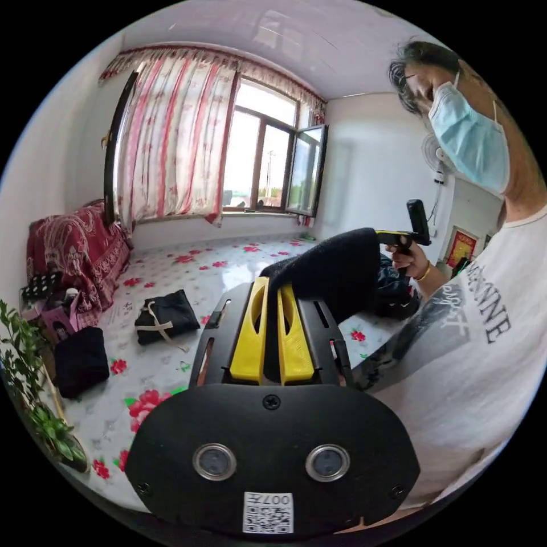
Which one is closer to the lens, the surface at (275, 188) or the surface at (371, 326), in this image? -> The surface at (371, 326).
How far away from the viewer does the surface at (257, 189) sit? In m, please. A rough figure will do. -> 1.9m.
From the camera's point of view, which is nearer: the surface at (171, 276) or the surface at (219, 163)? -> The surface at (171, 276).
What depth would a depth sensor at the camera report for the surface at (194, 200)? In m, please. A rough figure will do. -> 1.4m.
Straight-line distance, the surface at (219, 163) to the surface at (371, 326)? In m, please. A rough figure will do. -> 1.9m.
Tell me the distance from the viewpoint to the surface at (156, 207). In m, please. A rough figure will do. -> 1.1m.
